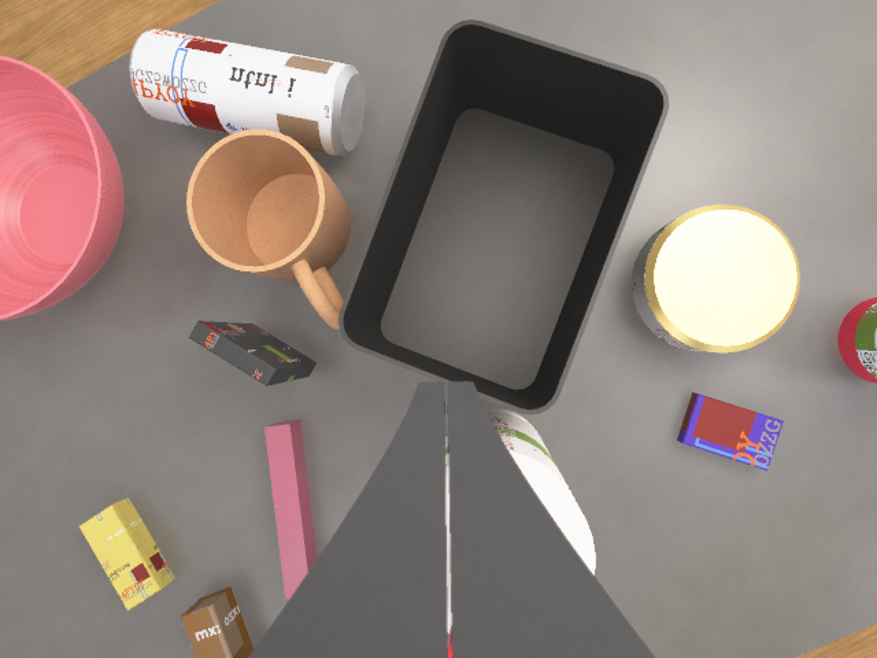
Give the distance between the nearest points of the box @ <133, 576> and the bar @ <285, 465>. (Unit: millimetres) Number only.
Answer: 83
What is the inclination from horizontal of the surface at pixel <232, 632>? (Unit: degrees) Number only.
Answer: 90
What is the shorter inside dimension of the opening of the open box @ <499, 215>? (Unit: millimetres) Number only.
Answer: 107
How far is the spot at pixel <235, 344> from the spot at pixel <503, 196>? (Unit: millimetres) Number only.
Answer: 188
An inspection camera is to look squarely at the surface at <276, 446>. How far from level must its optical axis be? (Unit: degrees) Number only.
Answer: 90
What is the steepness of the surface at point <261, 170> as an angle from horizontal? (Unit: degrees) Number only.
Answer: 87
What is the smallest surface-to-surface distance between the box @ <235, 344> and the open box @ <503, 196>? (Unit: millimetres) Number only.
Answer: 47
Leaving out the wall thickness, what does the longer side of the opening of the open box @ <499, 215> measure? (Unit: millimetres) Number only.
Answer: 163
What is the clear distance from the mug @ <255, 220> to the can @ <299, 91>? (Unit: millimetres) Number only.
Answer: 7
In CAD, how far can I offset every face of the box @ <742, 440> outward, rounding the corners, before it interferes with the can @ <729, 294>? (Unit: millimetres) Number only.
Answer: 26
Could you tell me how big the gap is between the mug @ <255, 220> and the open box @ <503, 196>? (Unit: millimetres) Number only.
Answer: 11
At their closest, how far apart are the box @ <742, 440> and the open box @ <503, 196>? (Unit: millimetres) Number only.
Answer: 92
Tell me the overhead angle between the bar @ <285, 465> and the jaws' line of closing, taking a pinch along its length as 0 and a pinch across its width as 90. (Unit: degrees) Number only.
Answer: 83
